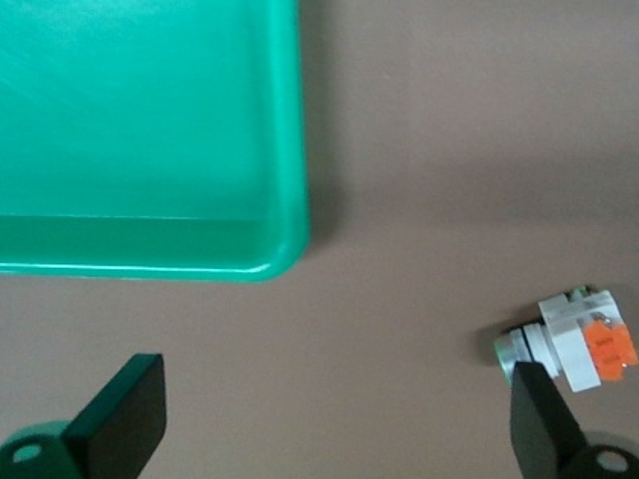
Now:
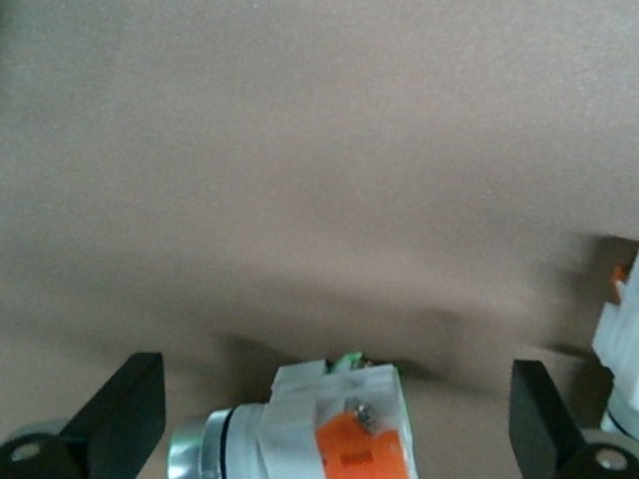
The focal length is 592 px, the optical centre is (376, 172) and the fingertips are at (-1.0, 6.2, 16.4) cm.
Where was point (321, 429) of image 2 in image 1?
[585, 331]
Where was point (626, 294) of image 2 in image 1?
out of view
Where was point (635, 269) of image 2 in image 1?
out of view
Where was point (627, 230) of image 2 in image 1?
out of view
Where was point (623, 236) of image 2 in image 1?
out of view
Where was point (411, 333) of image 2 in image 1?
[606, 268]
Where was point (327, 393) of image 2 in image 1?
[579, 312]
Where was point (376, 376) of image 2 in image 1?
[601, 298]
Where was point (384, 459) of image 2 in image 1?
[619, 339]
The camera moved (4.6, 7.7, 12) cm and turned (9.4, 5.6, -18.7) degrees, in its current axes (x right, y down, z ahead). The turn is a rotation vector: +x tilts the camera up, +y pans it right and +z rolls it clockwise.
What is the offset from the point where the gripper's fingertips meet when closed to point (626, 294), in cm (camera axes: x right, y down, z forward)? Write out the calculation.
In image 1: out of view, so can't triangulate
Depth by eye ≈ 15.0 cm
Right of the camera = (x - centre x) · depth / focal length = (626 - 376) · 15.0 / 592 = 6.3 cm
Down from the camera = (y - centre y) · depth / focal length = (294 - 172) · 15.0 / 592 = 3.1 cm
Offset = (right, down, depth) - fingertips = (6.3, 3.1, 15.0) - (-1.0, 6.2, 16.4) = (7.3, -3.1, -1.4) cm
Between the fingers? no
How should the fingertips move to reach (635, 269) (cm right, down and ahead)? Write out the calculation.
In image 1: out of view, so can't triangulate
Depth by eye ≈ 14.7 cm
Right of the camera = (x - centre x) · depth / focal length = (635 - 376) · 14.7 / 592 = 6.4 cm
Down from the camera = (y - centre y) · depth / focal length = (269 - 172) · 14.7 / 592 = 2.4 cm
Offset = (right, down, depth) - fingertips = (6.4, 2.4, 14.7) - (-1.0, 6.2, 16.4) = (7.4, -3.8, -1.7) cm
Between the fingers? no
